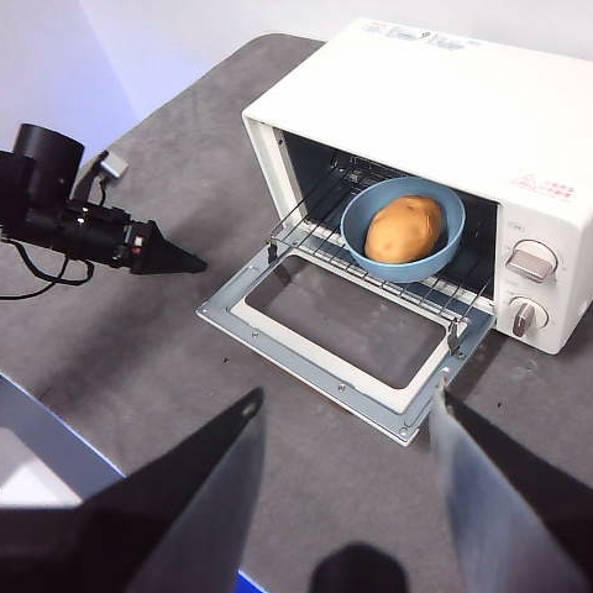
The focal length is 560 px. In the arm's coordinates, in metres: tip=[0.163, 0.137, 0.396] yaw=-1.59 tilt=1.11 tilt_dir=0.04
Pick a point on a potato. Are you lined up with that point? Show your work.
Potato: pixel (404, 231)
Going straight down, the gripper lands: below the image
Error right in the image ≈ 0.026 m
Error up in the image ≈ 0.320 m
Image right, in the arm's axes = (cos(yaw), sin(yaw)) = (cos(-1.59), sin(-1.59)) = (-0.019, -1.000)
Image up, in the arm's axes = (-sin(yaw), cos(yaw)) = (1.000, -0.019)
Move = error right × image right + error up × image up = 0.026 × (-0.019, -1.000) + 0.320 × (1.000, -0.019) = (0.320, -0.032) m
New position = tip + move = (0.163, 0.137) + (0.320, -0.032) = (0.483, 0.105) m
Length of the move = √(0.320² + (-0.032)²) = 0.322 m
Lined up (within 0.02 m)? 0.322 ≥ 0.02, so no
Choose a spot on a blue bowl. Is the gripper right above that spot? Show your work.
Blue bowl: pixel (357, 216)
Going straight down, the gripper lands: below the image
Error right in the image ≈ -0.019 m
Error up in the image ≈ 0.361 m
Image right, in the arm's axes = (cos(yaw), sin(yaw)) = (cos(-1.59), sin(-1.59)) = (-0.019, -1.000)
Image up, in the arm's axes = (-sin(yaw), cos(yaw)) = (1.000, -0.019)
Move = error right × image right + error up × image up = -0.019 × (-0.019, -1.000) + 0.361 × (1.000, -0.019) = (0.361, 0.012) m
New position = tip + move = (0.163, 0.137) + (0.361, 0.012) = (0.524, 0.149) m
Length of the move = √(0.361² + 0.012²) = 0.361 m
Lined up (within 0.02 m)? 0.361 ≥ 0.02, so no
